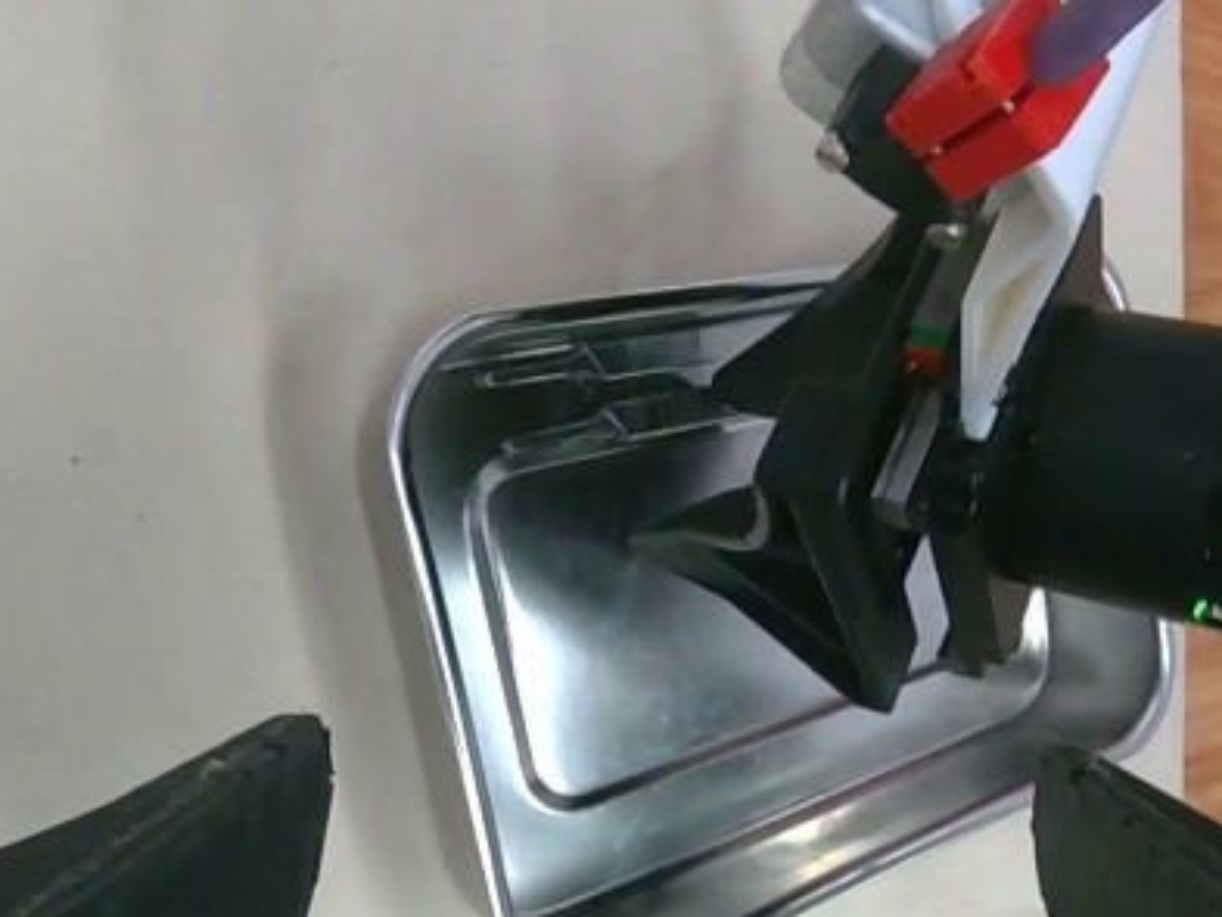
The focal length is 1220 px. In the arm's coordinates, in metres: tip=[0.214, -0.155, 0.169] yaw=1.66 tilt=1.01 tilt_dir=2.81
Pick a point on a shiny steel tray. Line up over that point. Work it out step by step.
Shiny steel tray: at (673, 784)
Going straight down, the gripper lands at: (317, 688)
Error right in the picture ≈ 0.099 m
Error up in the picture ≈ -0.028 m
Picture right, in the arm's axes = (cos(yaw), sin(yaw)) = (cos(1.66), sin(1.66)) = (-0.089, 0.996)
Picture up, in the arm's axes = (-sin(yaw), cos(yaw)) = (-0.996, -0.089)
Move = error right * picture right + error up * picture up = 0.099 * (-0.089, 0.996) + (-0.028) * (-0.996, -0.089) = (0.019, 0.101) m
New position = tip + move = (0.214, -0.155) + (0.019, 0.101) = (0.233, -0.054) m
Distance to move = sqrt(0.019^2 + 0.101^2) = 0.103 m
Lined up to begin with (within 0.02 m)? 0.103 >= 0.02, so no
